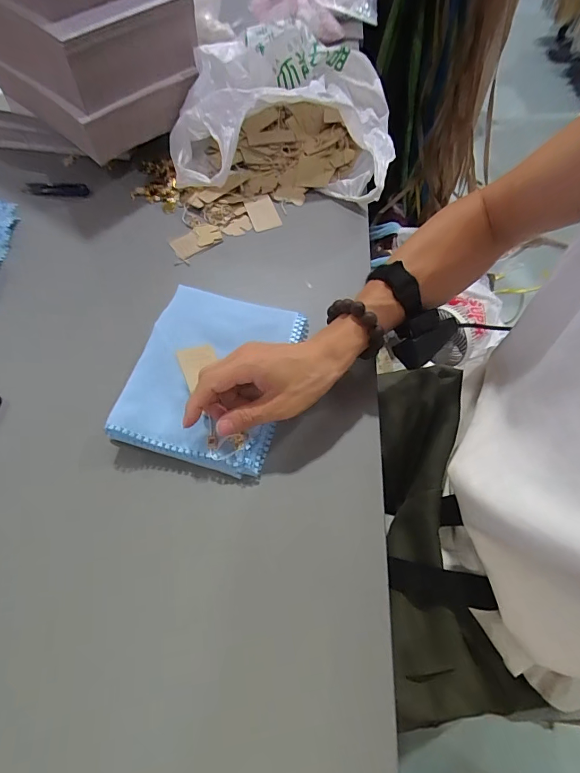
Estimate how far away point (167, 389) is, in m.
0.407
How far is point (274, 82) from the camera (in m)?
0.516
